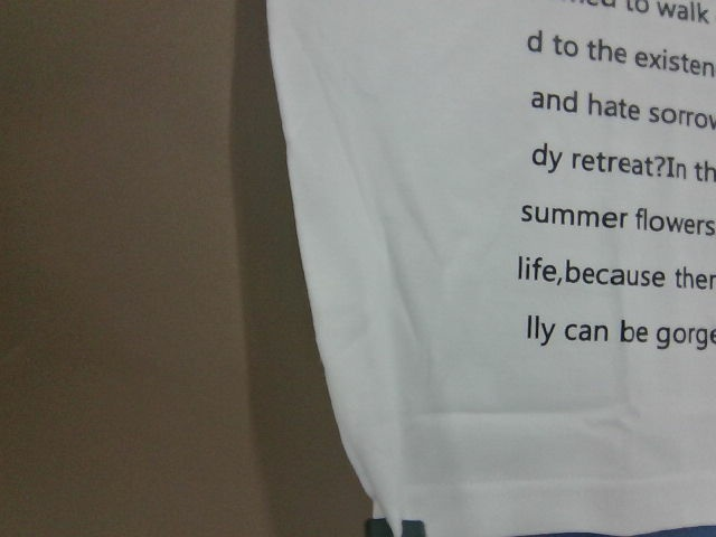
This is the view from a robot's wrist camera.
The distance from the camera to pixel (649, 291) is 8.3 inches.
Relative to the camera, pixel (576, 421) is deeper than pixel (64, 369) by 1.2 inches.
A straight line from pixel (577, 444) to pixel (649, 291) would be 2.7 inches long.
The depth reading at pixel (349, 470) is 7.5 inches.
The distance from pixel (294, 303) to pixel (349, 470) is 2.5 inches.
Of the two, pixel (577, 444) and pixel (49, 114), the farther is pixel (577, 444).
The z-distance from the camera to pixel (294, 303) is 7.4 inches.
